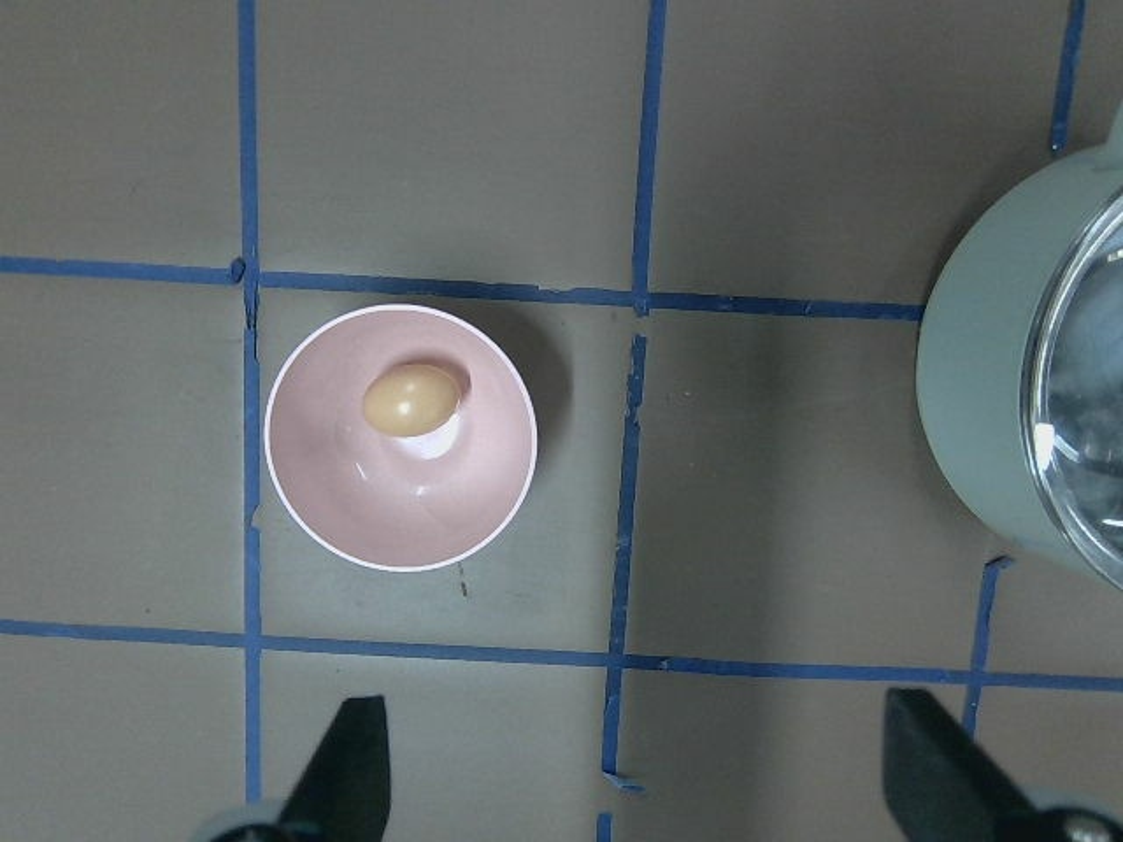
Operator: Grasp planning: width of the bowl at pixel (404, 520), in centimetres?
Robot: To fit around the bowl at pixel (404, 520), the fingers should spread 14.7 centimetres.
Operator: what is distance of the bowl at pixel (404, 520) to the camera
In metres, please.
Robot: From where the picture was taken, the bowl at pixel (404, 520) is about 0.489 metres away.
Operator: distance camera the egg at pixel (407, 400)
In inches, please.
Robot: From the lens, the egg at pixel (407, 400) is about 18.5 inches away.
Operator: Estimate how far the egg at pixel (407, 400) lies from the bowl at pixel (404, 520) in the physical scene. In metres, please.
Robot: The estimated distance from the egg at pixel (407, 400) to the bowl at pixel (404, 520) is 0.074 metres.
